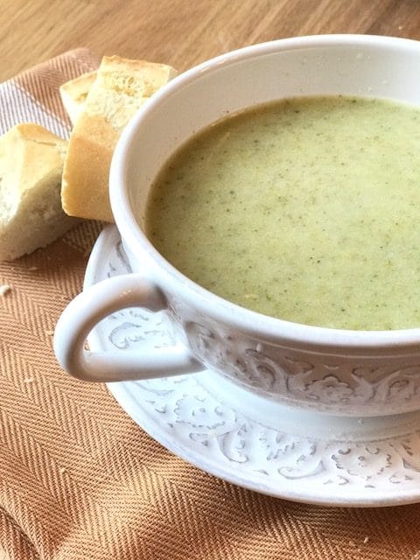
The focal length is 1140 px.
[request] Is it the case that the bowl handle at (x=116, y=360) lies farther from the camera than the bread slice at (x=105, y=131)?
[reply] No.
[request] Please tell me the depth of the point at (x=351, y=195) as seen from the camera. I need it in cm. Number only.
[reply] 40.0
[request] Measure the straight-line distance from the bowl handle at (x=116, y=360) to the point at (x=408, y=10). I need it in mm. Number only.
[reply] 305
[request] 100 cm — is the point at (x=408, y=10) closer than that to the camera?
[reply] Yes.
